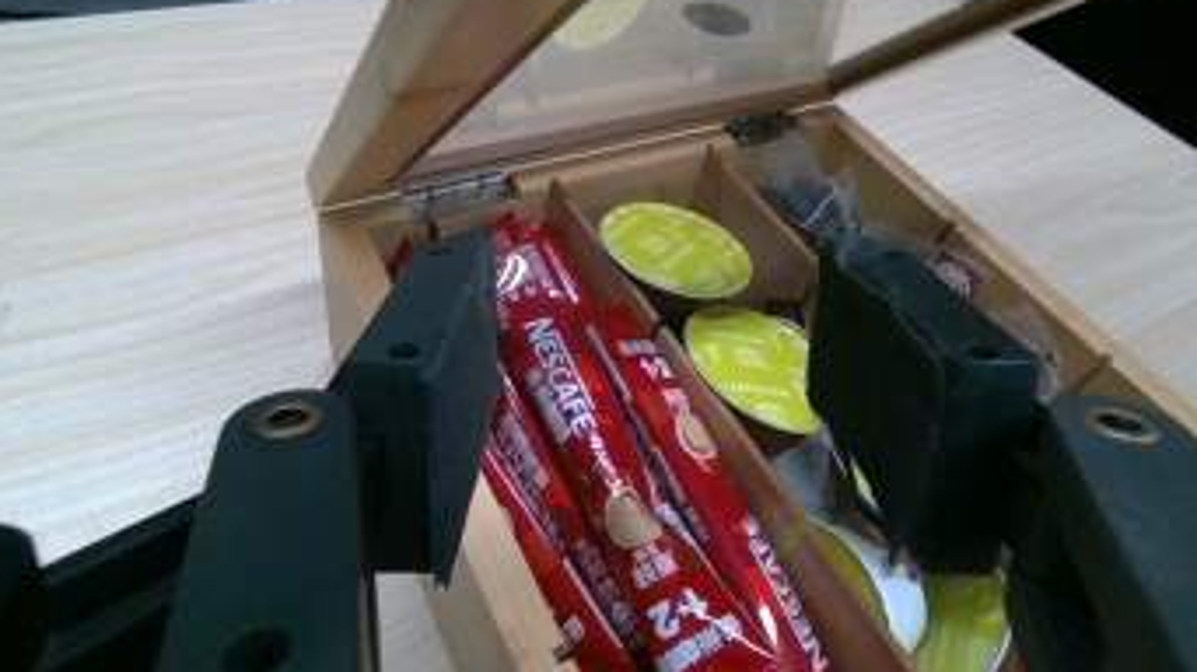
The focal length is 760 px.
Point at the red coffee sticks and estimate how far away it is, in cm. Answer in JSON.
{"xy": [624, 449], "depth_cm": 19.1}
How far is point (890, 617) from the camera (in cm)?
19.6
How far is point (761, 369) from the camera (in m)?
0.23
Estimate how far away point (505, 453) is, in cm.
20.5
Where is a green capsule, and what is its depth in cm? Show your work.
Location: (677, 246)
Edge pixels: (599, 224), (752, 275)
Size in the image = √((752 − 599)² + (275 − 224)²) = 161 px
Actual size ≈ 5.4 cm
Distance = focal length × actual size ÷ size in the image = 760 × 5.4 ÷ 161 = 25.5 cm
